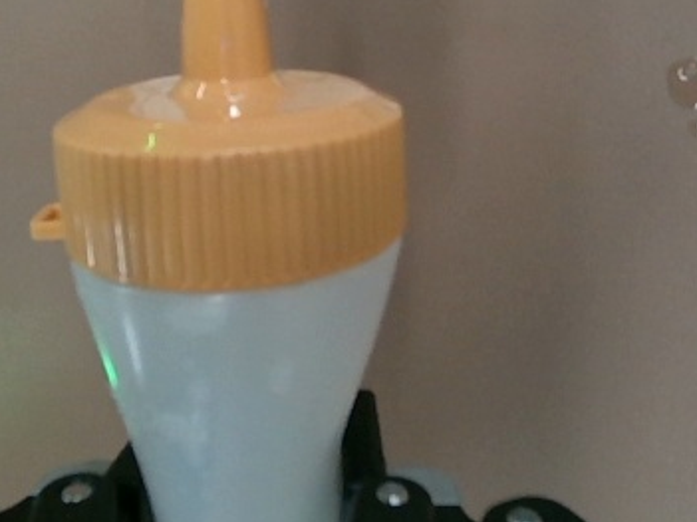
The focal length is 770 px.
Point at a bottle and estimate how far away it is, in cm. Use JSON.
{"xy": [229, 211], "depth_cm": 9.1}
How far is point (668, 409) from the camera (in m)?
0.288
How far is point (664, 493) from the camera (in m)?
0.294
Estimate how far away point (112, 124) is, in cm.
10.1
